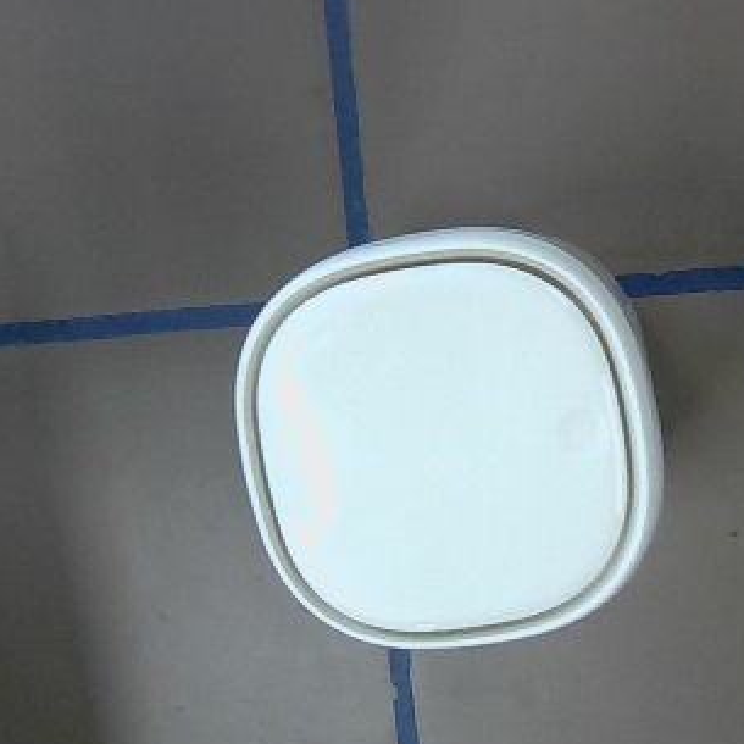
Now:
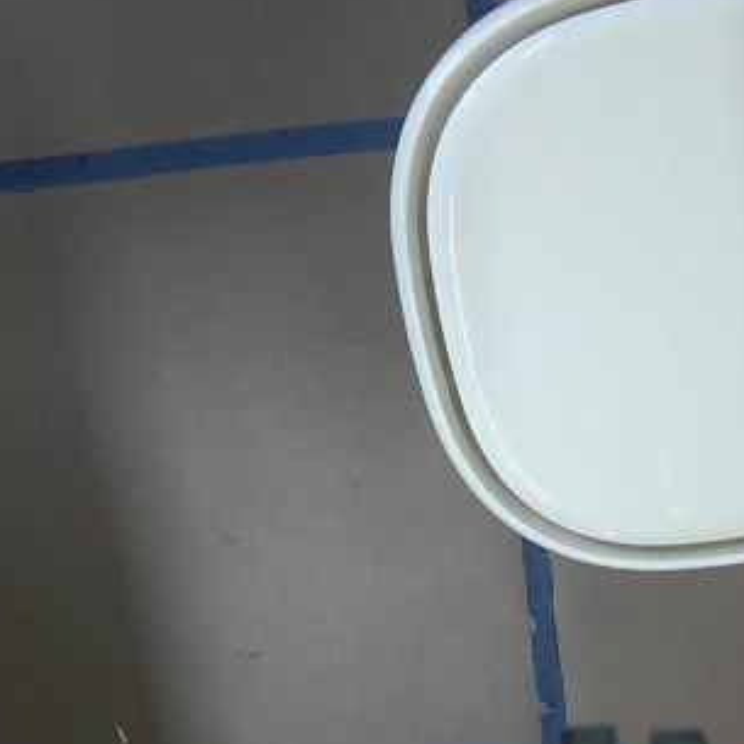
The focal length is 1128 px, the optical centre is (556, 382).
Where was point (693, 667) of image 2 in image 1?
[520, 731]
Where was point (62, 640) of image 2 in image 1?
[31, 691]
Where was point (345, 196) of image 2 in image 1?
hidden
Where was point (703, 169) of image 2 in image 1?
[434, 382]
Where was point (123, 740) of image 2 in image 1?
out of view
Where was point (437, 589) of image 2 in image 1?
[321, 661]
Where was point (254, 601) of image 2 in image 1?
[180, 666]
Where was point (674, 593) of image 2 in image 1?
[504, 671]
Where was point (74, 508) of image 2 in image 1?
[45, 588]
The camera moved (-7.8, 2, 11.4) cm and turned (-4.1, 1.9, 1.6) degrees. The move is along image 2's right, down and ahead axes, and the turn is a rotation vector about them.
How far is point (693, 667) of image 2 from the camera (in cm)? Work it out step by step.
Same point in image 1: (520, 731)
Lens distortion: small
Corrected for the turn = (520, 731) rotated by (4.1, -1.9, -1.6) degrees = (492, 646)
Disparity in x = 492 - 693 = -201 px
Pixels from centre = 492 - 556 = -64 px
Depth = (focal length · move right - pixels from centre · move ahead) / disparity = (1128 · (-7.8) - (-64) · 11.4) / (-201) = (-8798.4 - (-729.6)) / (-201) = -8068.8 / (-201) = 40.1 cm
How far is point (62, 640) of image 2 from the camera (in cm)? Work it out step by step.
Same point in image 1: (31, 691)
Lens distortion: small
Corrected for the turn = (31, 691) rotated by (4.1, -1.9, -1.6) degrees = (2, 625)
Disparity in x = 2 - 62 = -60 px
Pixels from centre = 2 - 556 = -554 px
Depth = (focal length · move right - pixels from centre · move ahead) / disparity = (1128 · (-7.8) - (-554) · 11.4) / (-60) = (-8798.4 - (-6315.6)) / (-60) = -2482.8 / (-60) = 41.4 cm
